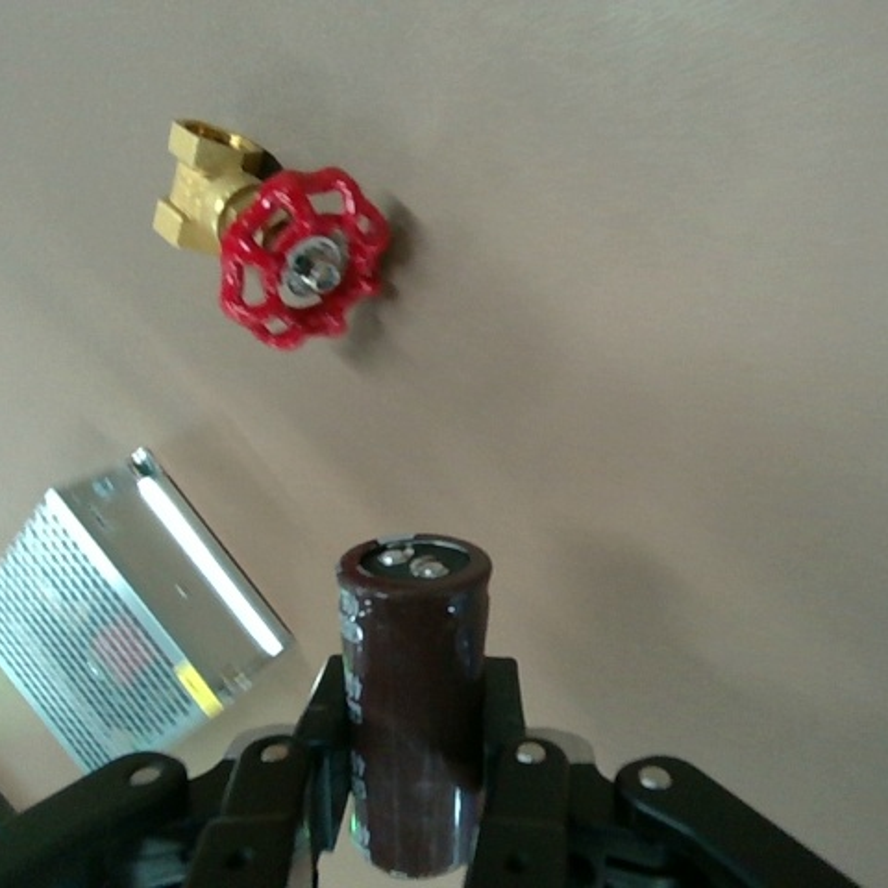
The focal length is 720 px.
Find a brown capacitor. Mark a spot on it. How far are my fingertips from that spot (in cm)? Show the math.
Where the fingertips would meet: pixel (419, 723), depth ≈ 16.4 cm
Brown capacitor: pixel (411, 591), depth ≈ 12.7 cm
Ahead = object depth - fingertip depth = 12.7 - 16.4 = -3.7 cm
Right of the fingertips ≈ 0.1 cm
Down from the fingertips ≈ -3.8 cm
Straight-line distance = √(ahead² + right² + down²) = √((-3.7)² + 0.1² + (-3.8)²) = 5.3 cm
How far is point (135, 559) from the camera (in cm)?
26.2
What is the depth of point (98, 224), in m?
0.258
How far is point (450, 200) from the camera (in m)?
0.201
